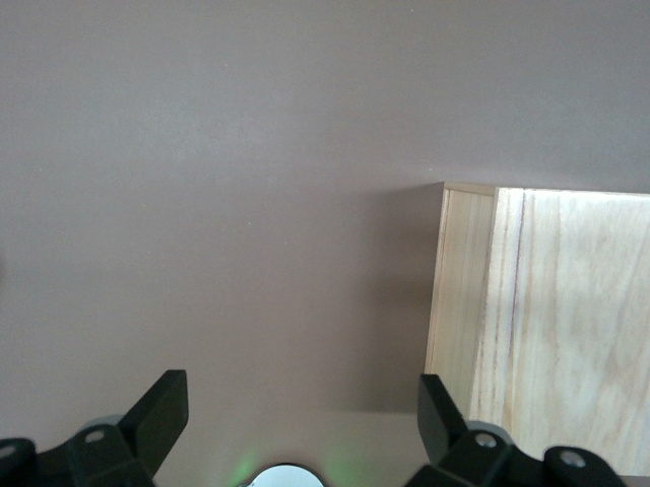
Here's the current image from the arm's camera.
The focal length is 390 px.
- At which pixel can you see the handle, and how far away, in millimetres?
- I don't see any handle in this image.
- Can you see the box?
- yes
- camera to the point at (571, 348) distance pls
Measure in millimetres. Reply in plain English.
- The point at (571, 348) is at a depth of 452 millimetres.
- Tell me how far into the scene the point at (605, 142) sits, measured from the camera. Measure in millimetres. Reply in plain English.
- The point at (605, 142) lies at roughly 617 millimetres from the camera.
